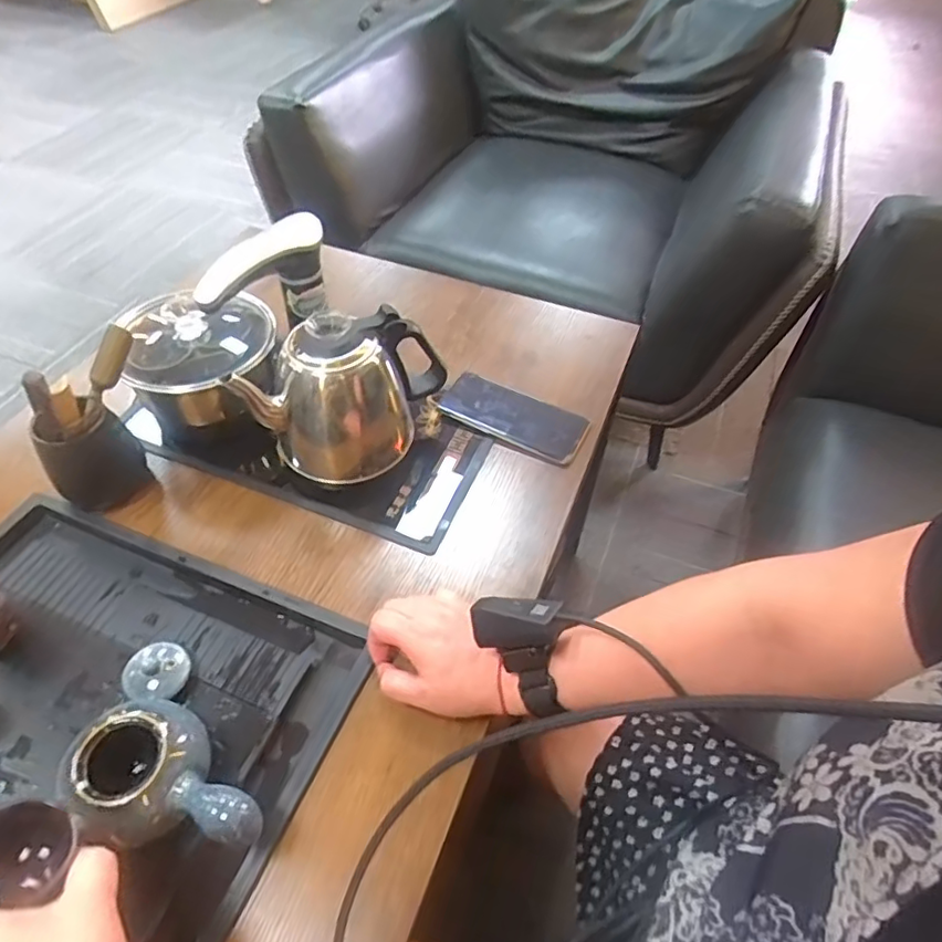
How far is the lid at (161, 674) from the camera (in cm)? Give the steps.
Opposite edges: (122, 670), (192, 670)
Physical size across the view ≈ 5.6 cm
Apparent size = 192 - 122 = 70 px
Focal length ≈ 630 px
Distance = focal length × physical size / apparent size = 630 × 5.6 / 70 = 50.4 cm
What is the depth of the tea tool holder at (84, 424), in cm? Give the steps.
Opposite edges: (108, 326), (132, 499)
Physical size across the view ≈ 16.0 cm
Apparent size = √((132 - 108)² + (499 - 326)²) = 175 px
Distance = focal length × physical size / apparent size = 630 × 16.0 / 175 = 57.6 cm
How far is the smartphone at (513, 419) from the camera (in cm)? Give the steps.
Opposite edges: (442, 390), (579, 447)
Physical size across the view ≈ 16.2 cm
Apparent size = √((579 - 442)² + (447 - 390)²) = 148 px
Distance = focal length × physical size / apparent size = 630 × 16.2 / 148 = 69.0 cm
